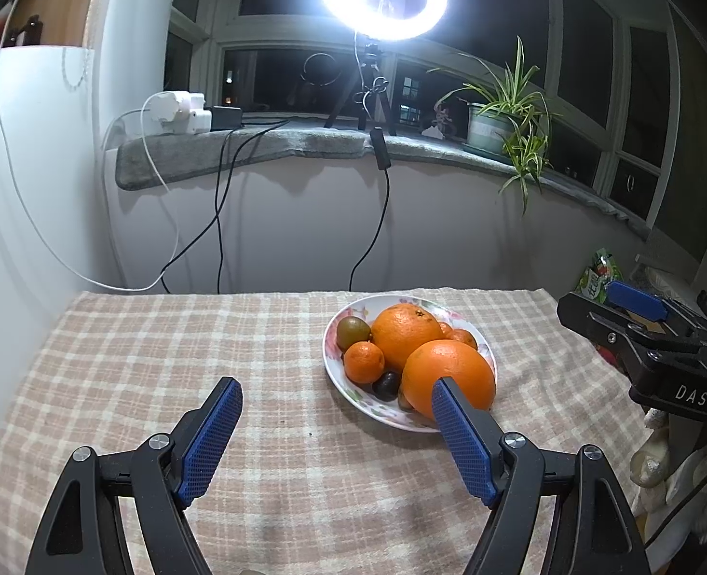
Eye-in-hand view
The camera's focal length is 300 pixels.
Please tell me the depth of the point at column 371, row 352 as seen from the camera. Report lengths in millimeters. 246
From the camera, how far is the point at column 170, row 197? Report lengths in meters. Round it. 0.42
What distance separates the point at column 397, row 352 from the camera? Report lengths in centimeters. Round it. 26
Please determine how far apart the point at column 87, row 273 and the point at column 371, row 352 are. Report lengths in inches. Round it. 19
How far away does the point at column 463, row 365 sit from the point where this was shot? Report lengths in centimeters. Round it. 20
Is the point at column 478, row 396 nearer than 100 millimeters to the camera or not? no
